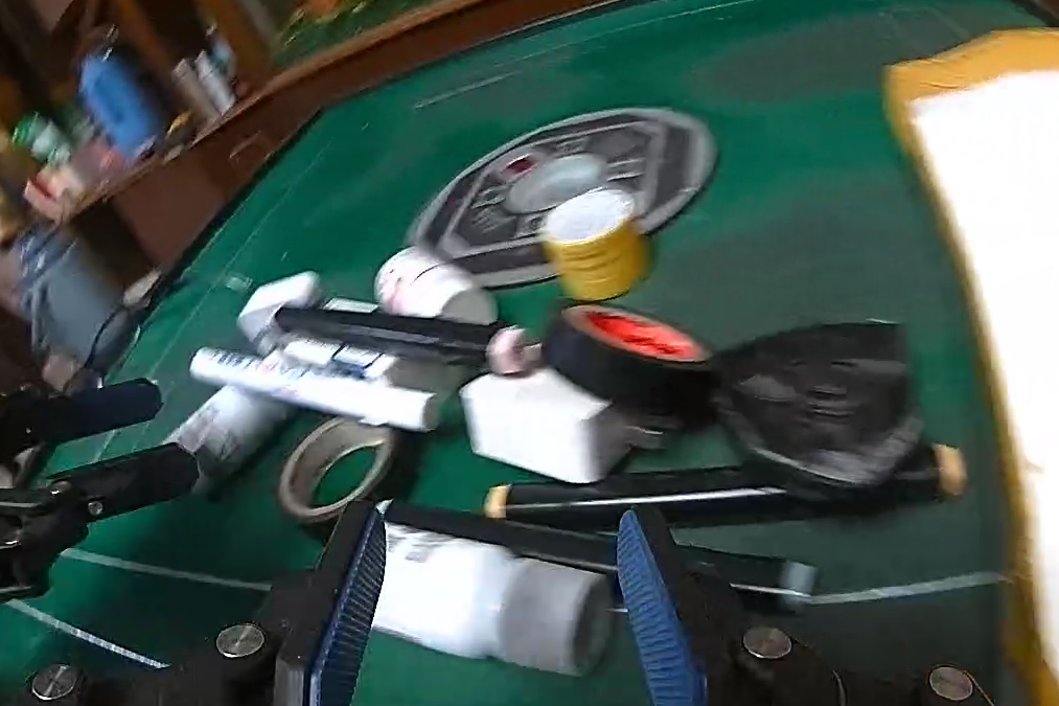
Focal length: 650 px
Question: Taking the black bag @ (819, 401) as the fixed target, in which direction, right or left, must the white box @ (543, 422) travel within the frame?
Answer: Right

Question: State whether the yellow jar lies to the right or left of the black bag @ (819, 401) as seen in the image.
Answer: Left

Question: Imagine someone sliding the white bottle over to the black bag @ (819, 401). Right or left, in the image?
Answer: Right

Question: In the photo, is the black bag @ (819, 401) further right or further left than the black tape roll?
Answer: Right

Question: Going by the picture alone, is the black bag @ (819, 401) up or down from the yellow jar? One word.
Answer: Down

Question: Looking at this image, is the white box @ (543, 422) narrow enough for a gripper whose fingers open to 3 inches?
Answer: Yes

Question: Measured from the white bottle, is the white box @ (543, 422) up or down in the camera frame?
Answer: Up

